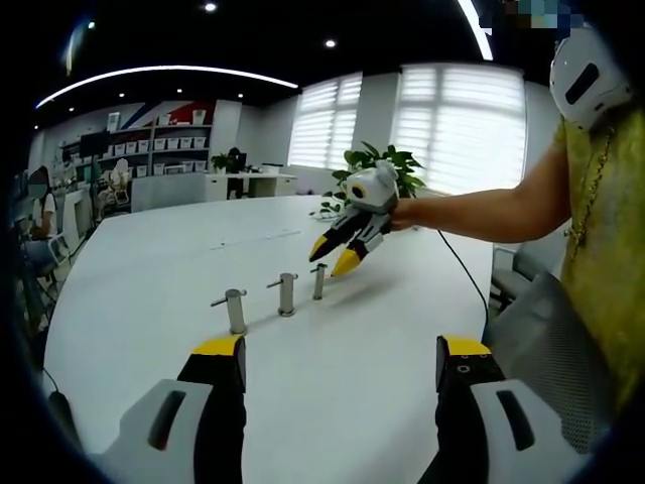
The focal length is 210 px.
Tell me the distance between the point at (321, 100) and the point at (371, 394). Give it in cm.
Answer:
426 cm
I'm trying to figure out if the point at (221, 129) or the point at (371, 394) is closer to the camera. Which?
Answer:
the point at (371, 394)
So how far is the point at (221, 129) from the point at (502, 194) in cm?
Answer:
566 cm
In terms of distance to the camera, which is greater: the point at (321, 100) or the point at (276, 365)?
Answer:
the point at (321, 100)
